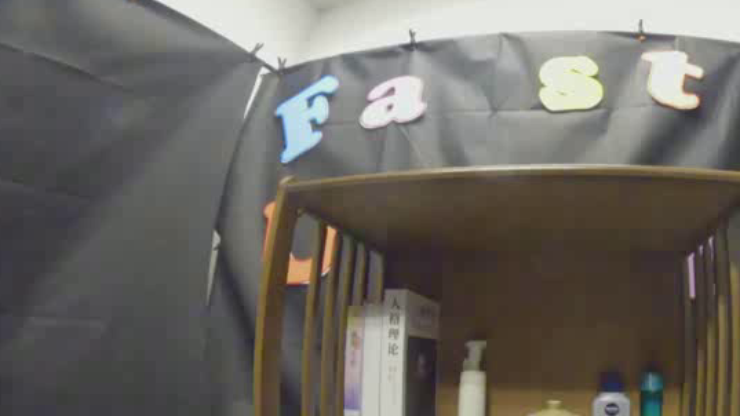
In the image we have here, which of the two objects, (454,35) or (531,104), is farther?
(454,35)

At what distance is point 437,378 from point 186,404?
832 mm

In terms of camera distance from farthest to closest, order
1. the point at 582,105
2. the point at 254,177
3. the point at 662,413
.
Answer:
the point at 254,177 > the point at 582,105 > the point at 662,413

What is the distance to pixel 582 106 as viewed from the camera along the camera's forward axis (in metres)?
1.19

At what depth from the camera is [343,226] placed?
2.241 feet

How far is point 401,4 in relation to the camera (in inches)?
93.32

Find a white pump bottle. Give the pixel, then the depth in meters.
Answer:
(471, 389), 0.622 meters

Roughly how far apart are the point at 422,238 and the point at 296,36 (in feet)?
7.60

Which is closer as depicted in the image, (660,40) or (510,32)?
(660,40)

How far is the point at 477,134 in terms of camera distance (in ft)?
4.21

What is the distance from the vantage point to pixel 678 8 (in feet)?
4.64

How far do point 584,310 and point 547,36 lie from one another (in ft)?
4.03

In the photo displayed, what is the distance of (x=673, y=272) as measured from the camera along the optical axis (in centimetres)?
59.9

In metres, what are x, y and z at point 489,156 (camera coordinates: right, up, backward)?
(0.327, 0.173, -1.224)

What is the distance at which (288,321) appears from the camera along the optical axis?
118.0 centimetres

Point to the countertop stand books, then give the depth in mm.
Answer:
[389, 368], 587 mm

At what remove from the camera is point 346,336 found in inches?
24.94

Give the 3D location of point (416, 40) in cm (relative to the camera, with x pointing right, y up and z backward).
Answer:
(11.9, 77.8, -166.9)

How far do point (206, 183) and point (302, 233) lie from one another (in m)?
0.42
